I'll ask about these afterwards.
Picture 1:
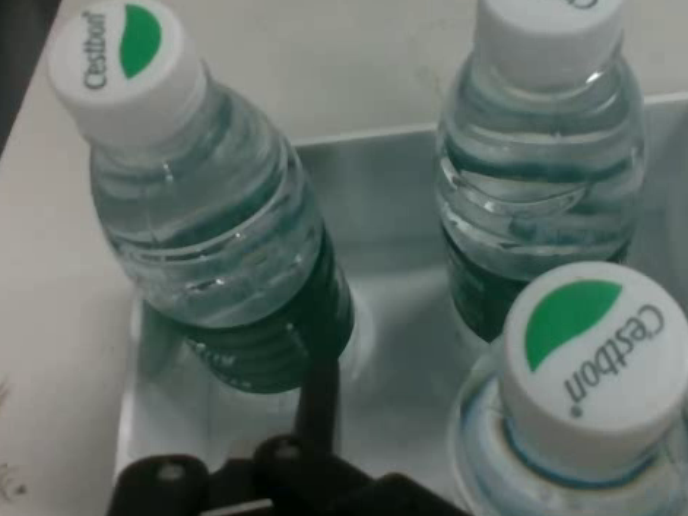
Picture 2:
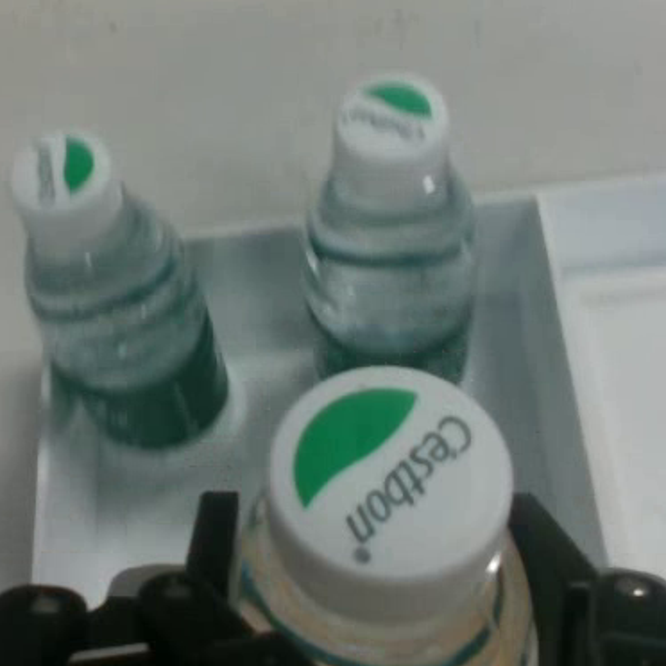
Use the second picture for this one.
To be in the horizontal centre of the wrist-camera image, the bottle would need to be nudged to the right.
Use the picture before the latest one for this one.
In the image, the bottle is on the right.
